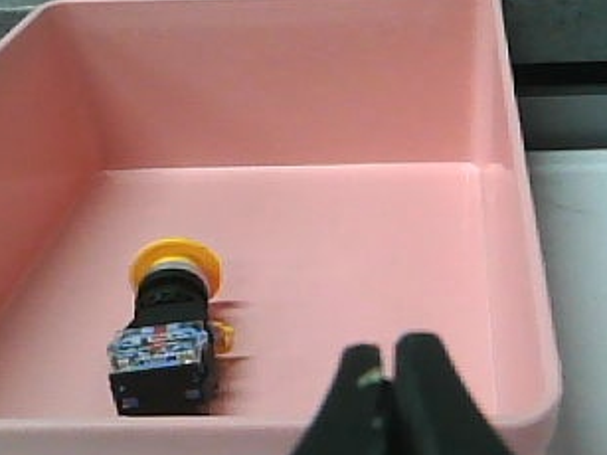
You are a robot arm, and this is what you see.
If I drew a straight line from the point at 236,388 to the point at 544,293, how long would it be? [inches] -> 6.1 inches.
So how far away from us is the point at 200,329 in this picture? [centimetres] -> 36.1 centimetres.
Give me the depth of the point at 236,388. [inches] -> 15.0 inches.
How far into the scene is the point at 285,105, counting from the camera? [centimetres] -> 51.4 centimetres.
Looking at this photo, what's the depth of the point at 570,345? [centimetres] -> 38.9 centimetres.
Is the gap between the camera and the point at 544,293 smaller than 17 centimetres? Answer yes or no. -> No.
